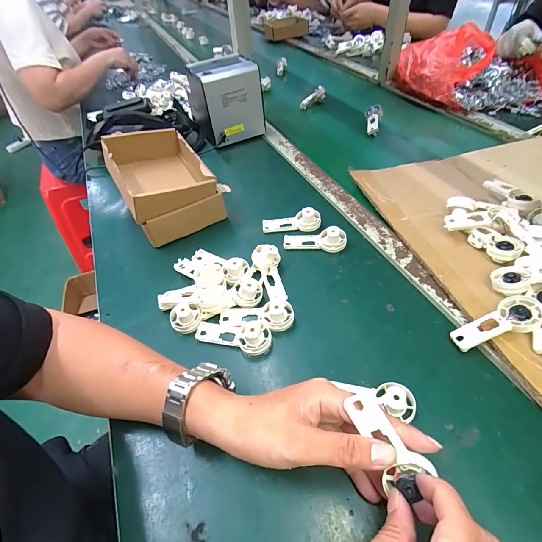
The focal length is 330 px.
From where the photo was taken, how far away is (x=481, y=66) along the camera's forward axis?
821mm

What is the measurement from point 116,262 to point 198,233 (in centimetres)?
13.7

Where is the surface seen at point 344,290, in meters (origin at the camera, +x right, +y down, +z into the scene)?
(0.099, 0.026, 0.438)

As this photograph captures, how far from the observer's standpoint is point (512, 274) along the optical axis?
39.3 centimetres

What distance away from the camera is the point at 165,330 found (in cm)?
42.6

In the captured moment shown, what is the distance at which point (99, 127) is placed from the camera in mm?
757

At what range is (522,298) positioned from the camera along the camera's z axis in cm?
36.3

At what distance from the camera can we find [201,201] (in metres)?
0.519

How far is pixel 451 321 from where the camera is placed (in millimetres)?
390

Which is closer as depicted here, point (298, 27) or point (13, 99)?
point (13, 99)

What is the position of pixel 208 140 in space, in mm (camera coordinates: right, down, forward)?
(-150, -311, 777)

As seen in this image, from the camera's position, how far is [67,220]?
4.206ft

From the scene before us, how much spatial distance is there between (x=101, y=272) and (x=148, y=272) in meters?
0.071

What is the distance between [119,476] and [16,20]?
1099mm

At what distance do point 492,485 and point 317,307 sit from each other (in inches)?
9.38

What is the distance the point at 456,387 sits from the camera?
0.336 m

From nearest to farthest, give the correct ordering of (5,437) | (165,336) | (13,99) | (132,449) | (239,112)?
1. (5,437)
2. (132,449)
3. (165,336)
4. (239,112)
5. (13,99)

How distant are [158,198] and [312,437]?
1.250 ft

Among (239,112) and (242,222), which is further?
(239,112)

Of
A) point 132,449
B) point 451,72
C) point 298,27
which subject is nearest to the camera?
point 132,449

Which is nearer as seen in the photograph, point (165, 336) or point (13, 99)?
point (165, 336)

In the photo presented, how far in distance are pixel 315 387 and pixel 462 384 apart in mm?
176

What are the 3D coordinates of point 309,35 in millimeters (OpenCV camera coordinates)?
(175, -1086, 1505)
